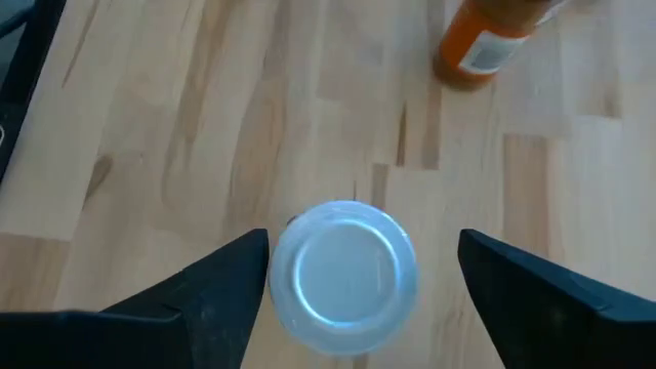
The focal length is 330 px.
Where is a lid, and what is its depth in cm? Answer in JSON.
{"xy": [342, 281], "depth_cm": 9.7}
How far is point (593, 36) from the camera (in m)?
0.248
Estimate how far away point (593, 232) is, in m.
0.213
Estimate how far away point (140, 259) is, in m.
0.198
